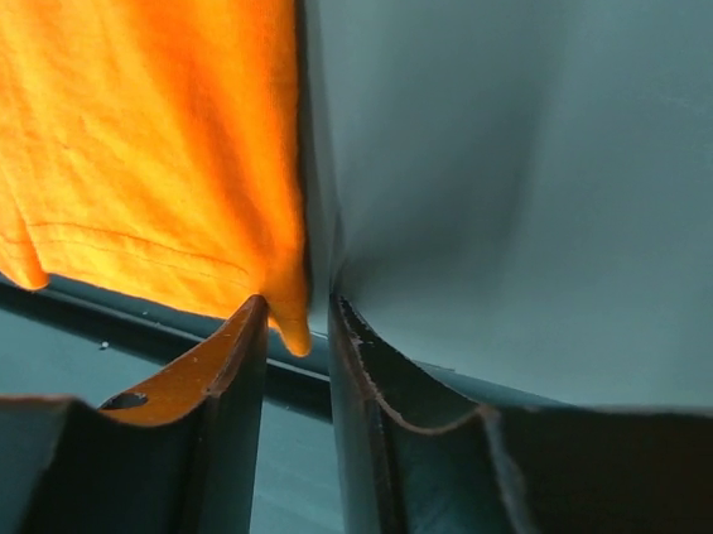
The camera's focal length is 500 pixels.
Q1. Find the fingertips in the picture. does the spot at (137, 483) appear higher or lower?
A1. The spot at (137, 483) is lower in the picture.

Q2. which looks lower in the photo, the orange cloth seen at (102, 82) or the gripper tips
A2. The gripper tips are lower in the photo.

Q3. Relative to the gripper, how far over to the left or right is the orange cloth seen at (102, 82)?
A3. I'd say 55 mm to the left.

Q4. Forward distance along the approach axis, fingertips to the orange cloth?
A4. Around 42 mm forward.

